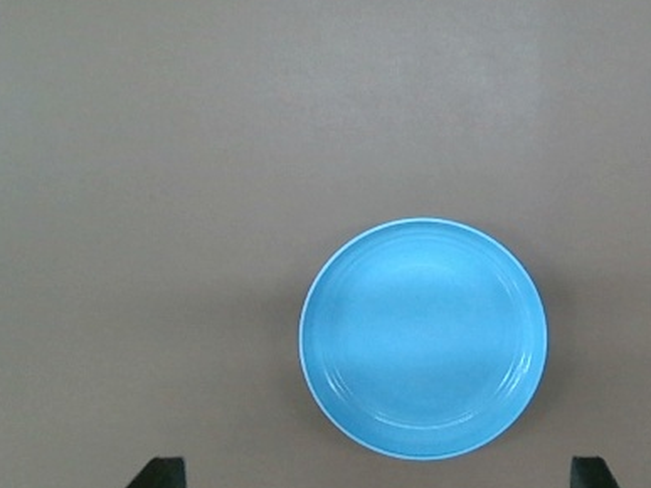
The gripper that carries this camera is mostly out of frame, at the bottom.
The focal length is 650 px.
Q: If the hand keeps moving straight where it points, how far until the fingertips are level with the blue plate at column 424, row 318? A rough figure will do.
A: That'd be 15 in.
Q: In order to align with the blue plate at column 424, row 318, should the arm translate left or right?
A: Easy: right.
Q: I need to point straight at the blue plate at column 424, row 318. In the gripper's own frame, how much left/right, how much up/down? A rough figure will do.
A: Shift 1 in to the right and 2 in down.
